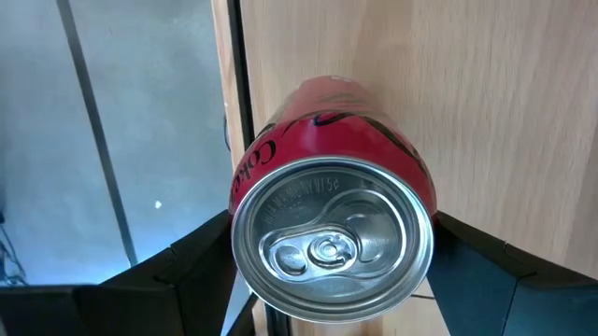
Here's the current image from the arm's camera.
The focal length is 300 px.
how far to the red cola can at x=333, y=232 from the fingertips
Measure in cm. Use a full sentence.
Right now, the red cola can at x=333, y=232 is 3.0 centimeters from the gripper tips.
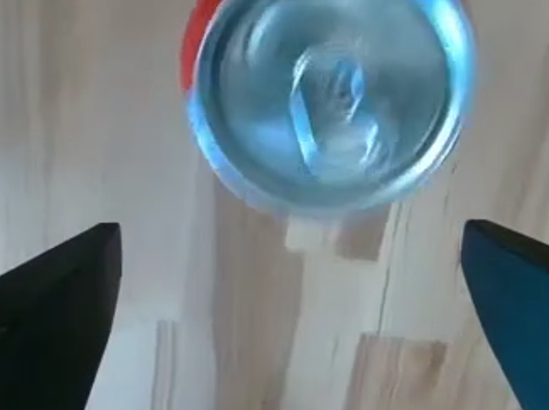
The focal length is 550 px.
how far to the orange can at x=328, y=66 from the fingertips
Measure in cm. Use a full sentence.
Right now, the orange can at x=328, y=66 is 3.7 centimeters from the gripper tips.
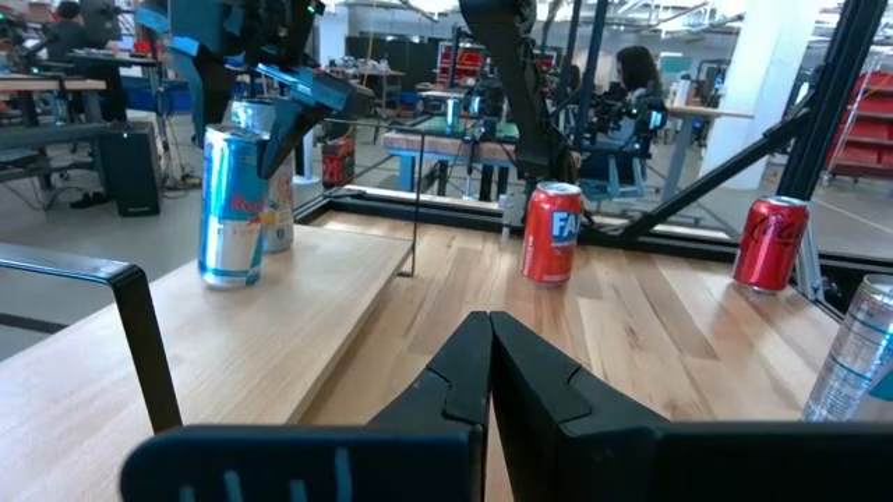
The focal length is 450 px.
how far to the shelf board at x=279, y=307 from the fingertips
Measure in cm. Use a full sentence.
Right now, the shelf board at x=279, y=307 is 32.0 centimeters from the gripper tips.
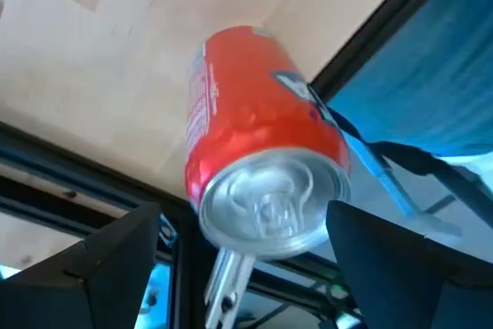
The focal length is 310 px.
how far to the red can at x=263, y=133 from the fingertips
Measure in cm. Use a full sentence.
Right now, the red can at x=263, y=133 is 3.1 centimeters from the gripper tips.
